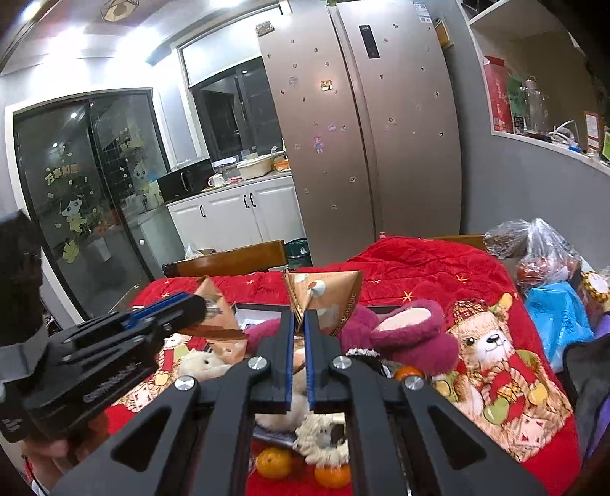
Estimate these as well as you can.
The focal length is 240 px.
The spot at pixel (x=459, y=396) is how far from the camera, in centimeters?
19.1 cm
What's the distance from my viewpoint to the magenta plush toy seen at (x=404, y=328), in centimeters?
21.2 cm
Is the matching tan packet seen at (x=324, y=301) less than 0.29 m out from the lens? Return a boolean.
true
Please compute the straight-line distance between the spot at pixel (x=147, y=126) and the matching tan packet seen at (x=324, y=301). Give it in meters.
2.574 m
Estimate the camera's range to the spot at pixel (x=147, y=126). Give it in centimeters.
172.2 cm
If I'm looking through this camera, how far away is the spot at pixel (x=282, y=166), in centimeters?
169.0 cm
